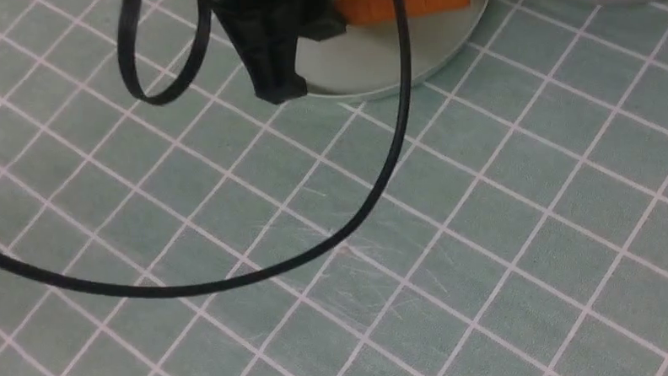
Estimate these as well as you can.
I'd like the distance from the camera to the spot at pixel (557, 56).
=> 477 millimeters.
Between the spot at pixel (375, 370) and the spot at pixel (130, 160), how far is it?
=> 231 millimeters.
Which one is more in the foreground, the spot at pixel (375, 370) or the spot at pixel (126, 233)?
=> The spot at pixel (375, 370).
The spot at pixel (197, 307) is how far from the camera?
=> 472 millimeters.
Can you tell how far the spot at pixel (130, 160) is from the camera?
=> 539 millimeters.
